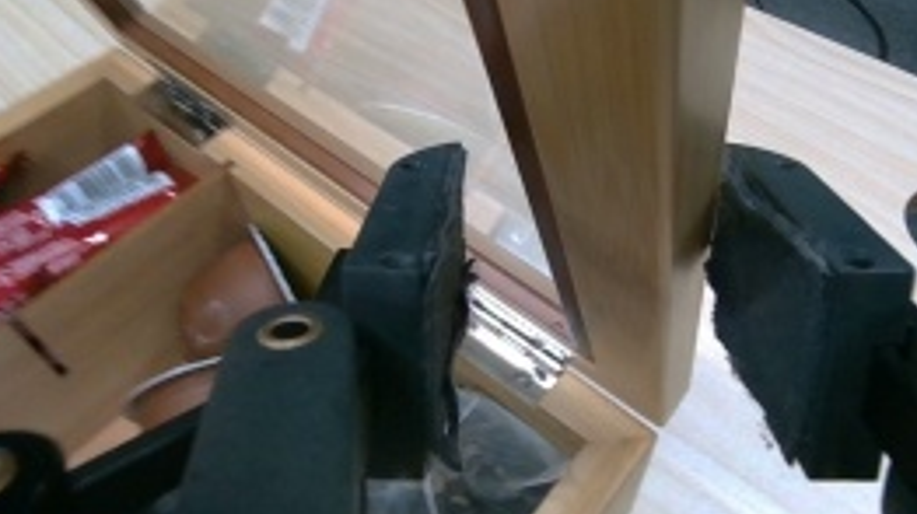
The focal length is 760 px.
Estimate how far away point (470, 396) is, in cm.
19.5
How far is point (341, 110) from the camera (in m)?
0.229
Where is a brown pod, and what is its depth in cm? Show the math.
Pixel: (232, 288)
Endpoints: (183, 337), (265, 265)
Size in the image = √((265 - 183)² + (337 - 265)²) = 109 px
True size ≈ 3.1 cm
Depth = focal length · true size / size in the image = 760 · 3.1 / 109 = 21.6 cm
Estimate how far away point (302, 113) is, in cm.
23.6
